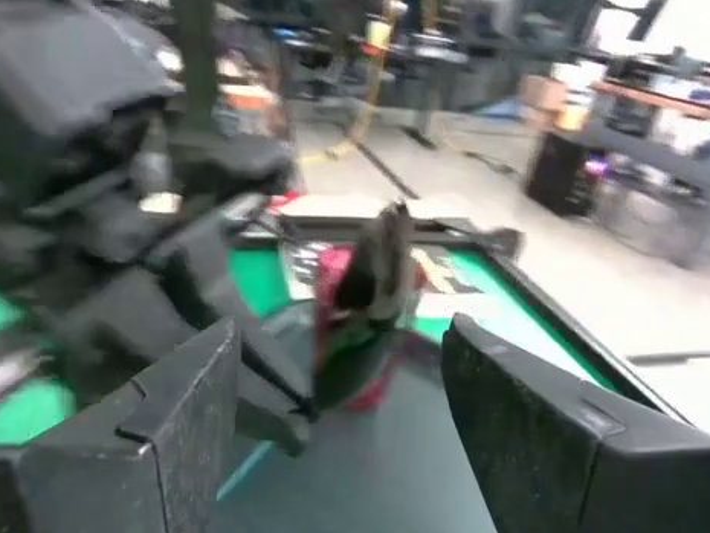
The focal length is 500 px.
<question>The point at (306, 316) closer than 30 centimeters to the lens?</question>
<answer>No</answer>
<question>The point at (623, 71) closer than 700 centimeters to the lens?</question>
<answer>Yes</answer>
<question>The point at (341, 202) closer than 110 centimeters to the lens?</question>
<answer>Yes</answer>
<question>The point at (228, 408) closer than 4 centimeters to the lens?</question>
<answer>No</answer>
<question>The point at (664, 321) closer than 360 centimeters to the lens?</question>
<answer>Yes</answer>
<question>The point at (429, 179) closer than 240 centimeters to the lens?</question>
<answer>No</answer>
